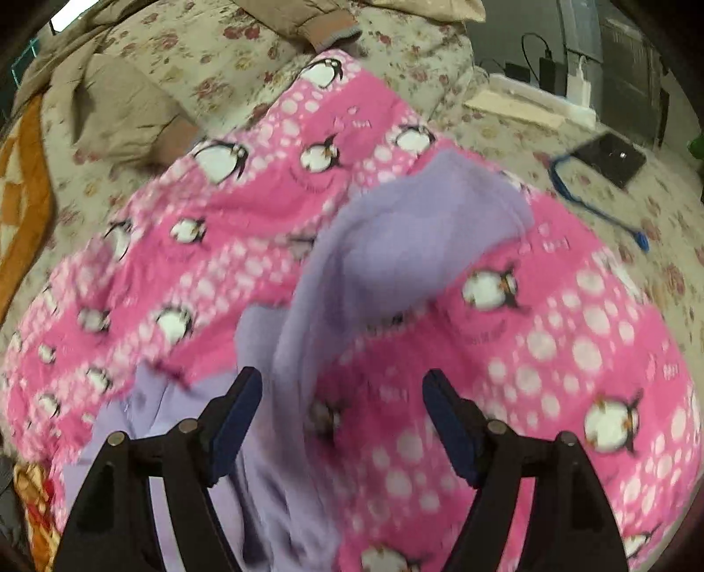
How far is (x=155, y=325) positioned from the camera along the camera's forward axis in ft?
0.88

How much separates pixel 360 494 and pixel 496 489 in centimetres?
15.1

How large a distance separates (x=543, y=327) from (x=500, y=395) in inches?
2.22

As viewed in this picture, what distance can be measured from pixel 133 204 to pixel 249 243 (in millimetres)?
164

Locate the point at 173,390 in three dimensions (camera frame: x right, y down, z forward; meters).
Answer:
(-0.196, 0.105, 0.260)

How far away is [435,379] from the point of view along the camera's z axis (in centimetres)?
9.6

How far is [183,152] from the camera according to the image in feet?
0.76

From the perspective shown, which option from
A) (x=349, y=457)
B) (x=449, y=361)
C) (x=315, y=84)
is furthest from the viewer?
(x=315, y=84)

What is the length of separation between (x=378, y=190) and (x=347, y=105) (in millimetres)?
127

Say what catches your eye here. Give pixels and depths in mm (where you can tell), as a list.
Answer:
- lavender sleeve (396, 246): 203 mm
- tan jacket (123, 101)
- blue cable (593, 206)
- quilt (549, 352): 136 mm
- black tablet (611, 159)

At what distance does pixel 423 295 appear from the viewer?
0.22 meters

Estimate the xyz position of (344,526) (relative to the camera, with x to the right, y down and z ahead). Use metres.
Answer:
(0.003, 0.164, 0.145)

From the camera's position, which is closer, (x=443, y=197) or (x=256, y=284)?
(x=443, y=197)

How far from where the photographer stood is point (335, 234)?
0.19 m

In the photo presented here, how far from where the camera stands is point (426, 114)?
30.8 centimetres

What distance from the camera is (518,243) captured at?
180mm

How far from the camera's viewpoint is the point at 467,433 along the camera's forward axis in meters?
0.07

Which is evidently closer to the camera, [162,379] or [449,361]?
[449,361]
